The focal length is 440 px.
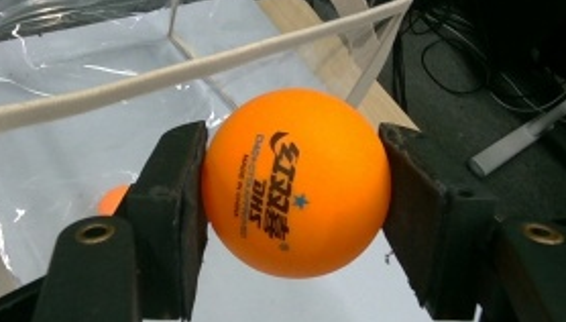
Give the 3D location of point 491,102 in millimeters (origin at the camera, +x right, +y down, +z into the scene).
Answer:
(771, -218, 1673)

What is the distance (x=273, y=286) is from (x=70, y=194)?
0.173 meters

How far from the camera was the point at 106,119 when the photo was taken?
37.3 centimetres

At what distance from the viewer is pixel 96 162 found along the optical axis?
0.352 meters

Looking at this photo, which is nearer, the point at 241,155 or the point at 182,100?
the point at 241,155

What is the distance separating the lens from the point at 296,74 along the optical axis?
48.4 cm

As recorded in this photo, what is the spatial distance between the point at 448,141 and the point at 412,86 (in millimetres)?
235

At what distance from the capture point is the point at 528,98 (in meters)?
1.707

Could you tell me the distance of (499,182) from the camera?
1.454 m

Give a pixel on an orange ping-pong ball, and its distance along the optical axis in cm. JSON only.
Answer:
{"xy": [294, 184], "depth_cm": 6.8}

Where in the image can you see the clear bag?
(133, 98)

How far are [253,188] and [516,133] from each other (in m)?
1.722

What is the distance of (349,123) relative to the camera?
0.247ft

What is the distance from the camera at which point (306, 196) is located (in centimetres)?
6.8

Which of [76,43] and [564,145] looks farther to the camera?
[564,145]

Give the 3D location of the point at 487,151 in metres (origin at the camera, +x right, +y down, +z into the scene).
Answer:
(0.664, -0.032, 1.481)

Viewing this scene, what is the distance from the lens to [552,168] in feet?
5.202

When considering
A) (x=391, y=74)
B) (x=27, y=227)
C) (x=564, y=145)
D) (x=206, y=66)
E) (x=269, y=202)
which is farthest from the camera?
(x=564, y=145)

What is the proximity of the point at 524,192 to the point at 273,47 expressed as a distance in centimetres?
151.0
